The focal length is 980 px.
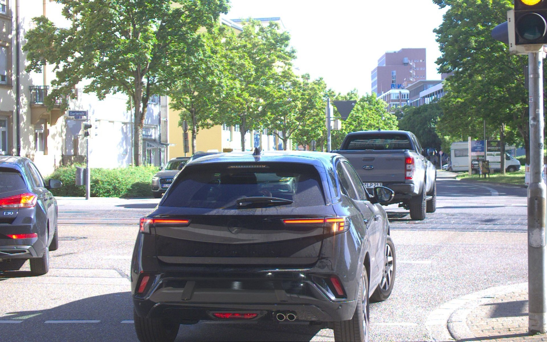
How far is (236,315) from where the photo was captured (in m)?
6.69

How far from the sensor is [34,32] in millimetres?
49711

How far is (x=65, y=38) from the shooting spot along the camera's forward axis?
148ft

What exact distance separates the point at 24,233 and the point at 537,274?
6142 millimetres

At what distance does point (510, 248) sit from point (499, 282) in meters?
3.07

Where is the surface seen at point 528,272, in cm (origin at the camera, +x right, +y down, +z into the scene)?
(319, 130, 1215)

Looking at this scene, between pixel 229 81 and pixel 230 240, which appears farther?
pixel 229 81

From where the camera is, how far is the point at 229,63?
1965 inches

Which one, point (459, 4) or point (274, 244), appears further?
point (459, 4)

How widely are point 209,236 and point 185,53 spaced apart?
133 ft

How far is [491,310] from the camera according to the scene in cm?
950

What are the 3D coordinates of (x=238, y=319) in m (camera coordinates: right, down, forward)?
(-0.23, 1.04, 6.73)

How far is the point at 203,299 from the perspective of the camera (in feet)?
22.0

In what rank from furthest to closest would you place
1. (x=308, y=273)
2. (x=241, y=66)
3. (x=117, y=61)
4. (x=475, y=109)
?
1. (x=475, y=109)
2. (x=241, y=66)
3. (x=117, y=61)
4. (x=308, y=273)

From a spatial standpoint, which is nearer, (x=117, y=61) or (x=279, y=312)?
(x=279, y=312)

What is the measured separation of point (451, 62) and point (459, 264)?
49.0 m

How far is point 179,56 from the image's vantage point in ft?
154

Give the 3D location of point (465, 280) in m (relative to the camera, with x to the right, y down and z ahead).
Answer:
(2.28, 1.33, 11.49)

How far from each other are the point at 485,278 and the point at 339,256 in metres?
5.46

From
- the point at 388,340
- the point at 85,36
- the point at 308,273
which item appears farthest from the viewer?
the point at 85,36

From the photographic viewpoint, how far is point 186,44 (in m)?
48.5

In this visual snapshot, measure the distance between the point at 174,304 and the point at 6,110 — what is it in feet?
139

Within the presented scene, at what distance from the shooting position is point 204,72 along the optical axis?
48891 millimetres
